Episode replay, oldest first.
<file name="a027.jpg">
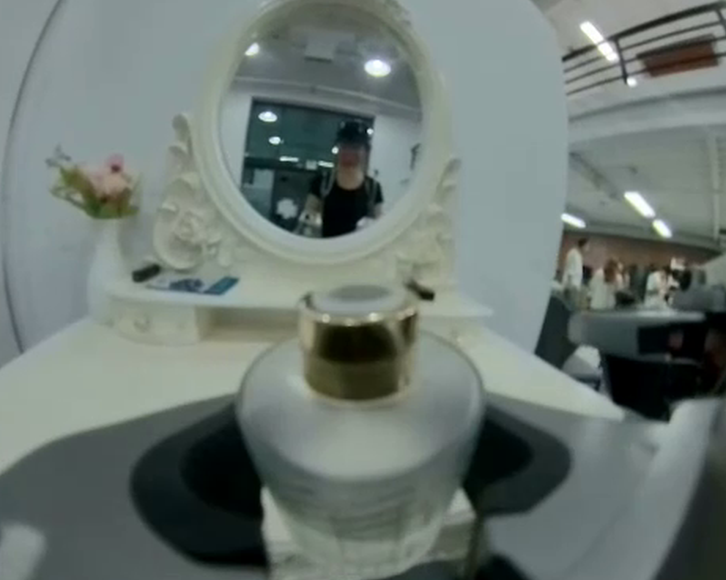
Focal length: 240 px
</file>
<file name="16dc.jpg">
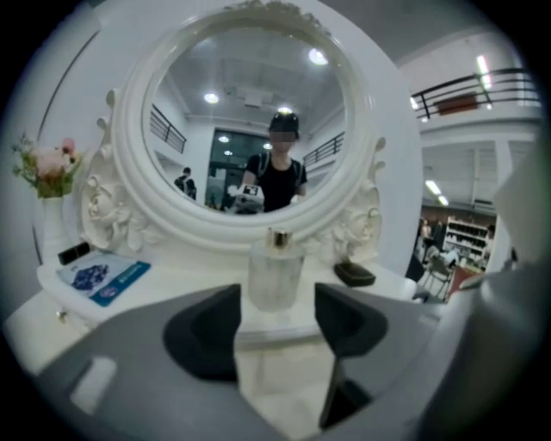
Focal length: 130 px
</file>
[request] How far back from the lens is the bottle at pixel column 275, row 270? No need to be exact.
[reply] 5 inches.
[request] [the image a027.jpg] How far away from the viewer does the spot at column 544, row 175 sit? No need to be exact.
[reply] 25 inches.
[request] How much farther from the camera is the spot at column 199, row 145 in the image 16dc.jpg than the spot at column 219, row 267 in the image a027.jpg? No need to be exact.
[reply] 124 inches.
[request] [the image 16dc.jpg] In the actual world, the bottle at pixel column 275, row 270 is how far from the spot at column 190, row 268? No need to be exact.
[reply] 6 inches.
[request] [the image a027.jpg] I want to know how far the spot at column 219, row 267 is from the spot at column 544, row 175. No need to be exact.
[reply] 39 inches.
